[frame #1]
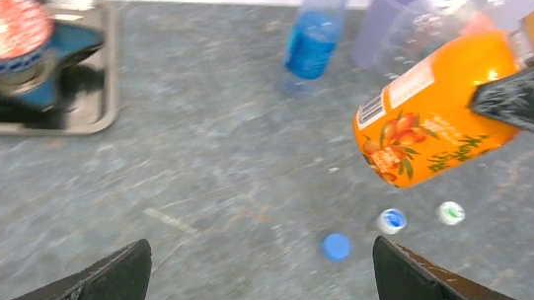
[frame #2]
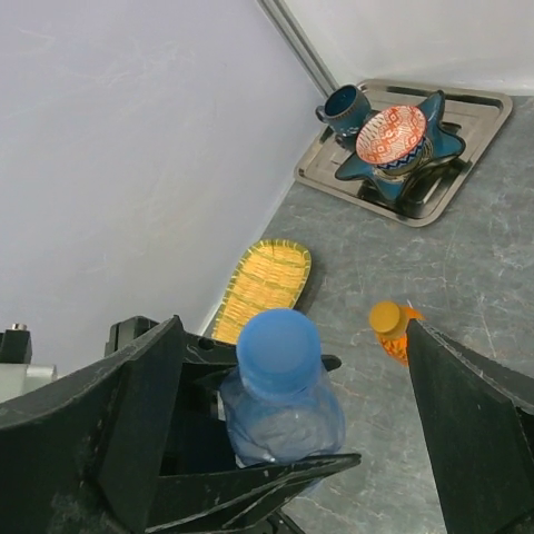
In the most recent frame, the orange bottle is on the right.
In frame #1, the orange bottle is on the right.
